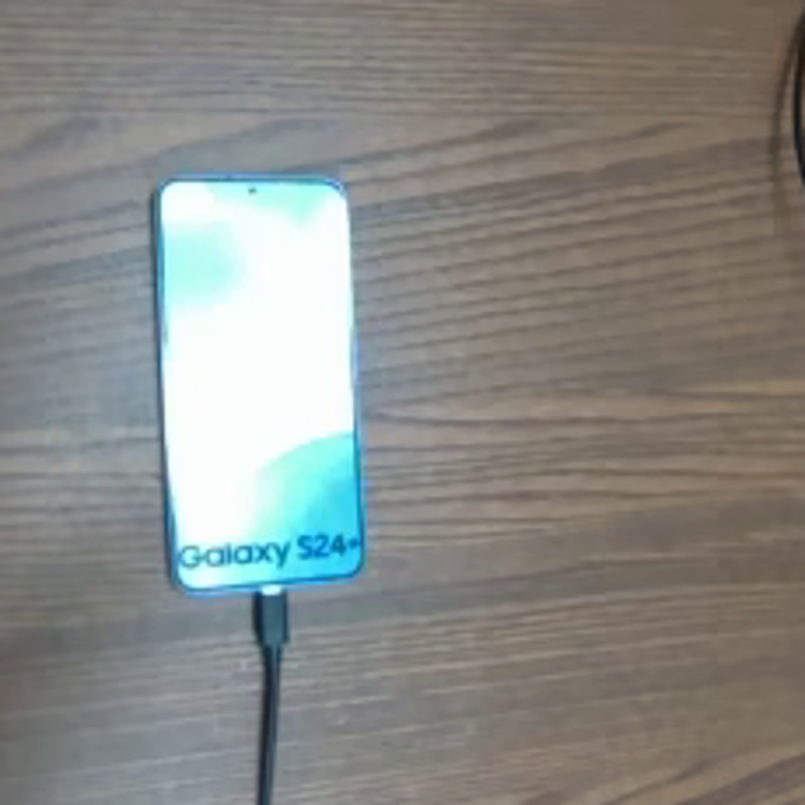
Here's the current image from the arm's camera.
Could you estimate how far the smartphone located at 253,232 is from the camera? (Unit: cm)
Close to 44.6 centimetres.
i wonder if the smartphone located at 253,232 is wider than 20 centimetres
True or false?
false
